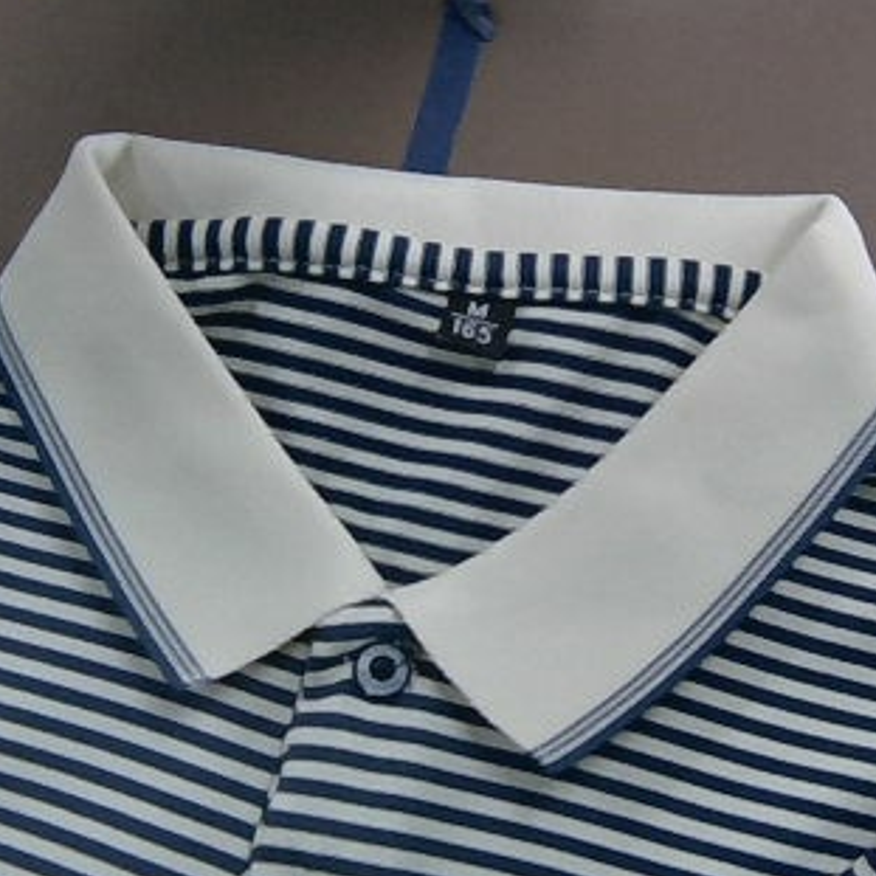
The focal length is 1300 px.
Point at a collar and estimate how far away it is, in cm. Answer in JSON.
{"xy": [570, 623], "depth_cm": 25.4}
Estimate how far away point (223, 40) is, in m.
0.299
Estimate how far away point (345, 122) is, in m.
0.293
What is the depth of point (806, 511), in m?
0.255
